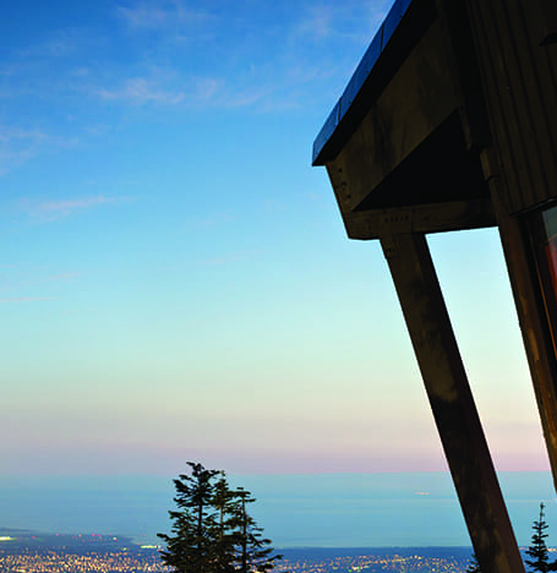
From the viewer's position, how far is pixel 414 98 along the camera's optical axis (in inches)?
328

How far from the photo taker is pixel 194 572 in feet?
149

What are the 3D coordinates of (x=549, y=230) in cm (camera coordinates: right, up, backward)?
(183, 36, -661)

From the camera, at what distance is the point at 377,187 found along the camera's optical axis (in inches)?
389

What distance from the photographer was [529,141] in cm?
631

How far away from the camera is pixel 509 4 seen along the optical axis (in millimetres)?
6284

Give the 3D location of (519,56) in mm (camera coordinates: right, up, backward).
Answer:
(1504, 1410, -6252)

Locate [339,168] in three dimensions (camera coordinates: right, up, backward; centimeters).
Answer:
(67, 127, -1088)

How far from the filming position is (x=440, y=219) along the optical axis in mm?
10415

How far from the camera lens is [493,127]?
270 inches

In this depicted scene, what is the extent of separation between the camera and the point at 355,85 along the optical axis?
9.46 metres

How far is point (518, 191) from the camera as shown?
6.62 metres
